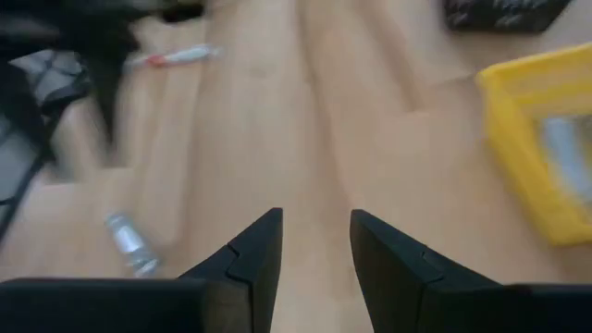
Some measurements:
[request] If someone denied that the toothbrush @ column 177, row 56 is farther from the camera than the sachet @ column 129, row 242, would they be wrong or right?
Options: wrong | right
[reply] wrong
[request] A robot reported the sachet @ column 129, row 242 as the more distant object compared with the toothbrush @ column 177, row 56. Was that report accurate?
Options: yes | no
[reply] no
[request] If the image were rotated 180 degrees, which side would the toothbrush @ column 177, row 56 be on, right or left?
Options: left | right
[reply] right
[request] If arms enter from the left and right edges of the photo and the nearer arm always does the grasp, should the right arm take the sachet @ column 129, row 242?
Options: no | yes
[reply] no
[request] After mirroring the image top-to-bottom, which would appear higher, the toothbrush @ column 177, row 56 or the sachet @ column 129, row 242?
Options: the toothbrush | the sachet
[reply] the sachet
